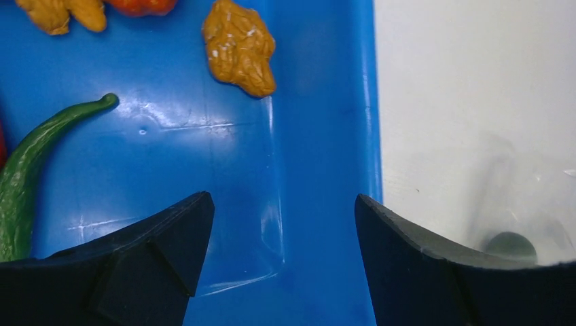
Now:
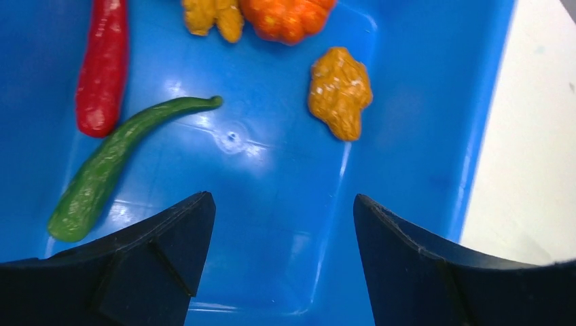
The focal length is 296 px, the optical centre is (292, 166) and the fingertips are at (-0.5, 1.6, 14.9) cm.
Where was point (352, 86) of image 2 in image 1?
[249, 37]
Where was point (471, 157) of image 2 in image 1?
[367, 75]
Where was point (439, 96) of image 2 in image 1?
[327, 21]
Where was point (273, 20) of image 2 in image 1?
out of view
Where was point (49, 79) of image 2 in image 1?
out of view
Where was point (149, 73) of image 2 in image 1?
[21, 91]
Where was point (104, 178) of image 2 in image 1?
[14, 216]
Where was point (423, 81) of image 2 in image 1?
[311, 9]
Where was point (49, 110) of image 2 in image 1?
out of view
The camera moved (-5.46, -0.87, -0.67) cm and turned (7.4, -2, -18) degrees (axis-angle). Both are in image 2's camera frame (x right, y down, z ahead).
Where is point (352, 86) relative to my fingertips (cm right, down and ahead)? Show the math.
Match in image 1: (249, 37)
Lens distortion: small
Corrected for the turn = (249, 37) rotated by (-7.4, 2, 18) degrees = (295, 75)
Parallax in x = 295 − 352 = -57 px
Pixels from centre = 295 − 292 = 3 px
Depth = (focal length × move right − pixels from centre × move ahead) / parallax = (296 × (-5.46) − 3 × (-0.67)) / (-57) = (-1616.16 − (-2.01)) / (-57) = -1614.15 / (-57) = 28.3 cm
Right of the camera = (x − centre x) × depth / focal length = (352 − 292) × 28.3 / 296 = 5.7 cm
Down from the camera = (y − centre y) × depth / focal length = (86 − 166) × 28.3 / 296 = -7.6 cm
From the fingertips = (right, down, depth) − fingertips = (5.7, -7.6, 28.3) − (-0.5, 1.6, 14.9) = (6.2, -9.2, 13.4) cm
Between the fingers? no
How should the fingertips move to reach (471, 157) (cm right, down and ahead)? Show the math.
Match in image 1: (367, 75)
Lens distortion: small
Corrected for the turn = (367, 75) rotated by (-7.4, 2, 18) degrees = (394, 143)
Parallax in x = 394 − 471 = -77 px
Pixels from centre = 394 − 292 = 102 px
Depth = (focal length × move right − pixels from centre × move ahead) / parallax = (296 × (-5.46) − 102 × (-0.67)) / (-77) = (-1616.16 − (-68.34)) / (-77) = -1547.82 / (-77) = 20.1 cm
Right of the camera = (x − centre x) × depth / focal length = (471 − 292) × 20.1 / 296 = 12.2 cm
Down from the camera = (y − centre y) × depth / focal length = (157 − 166) × 20.1 / 296 = -0.6 cm
From the fingertips = (right, down, depth) − fingertips = (12.2, -0.6, 20.1) − (-0.5, 1.6, 14.9) = (12.7, -2.2, 5.2) cm
Between the fingers? no
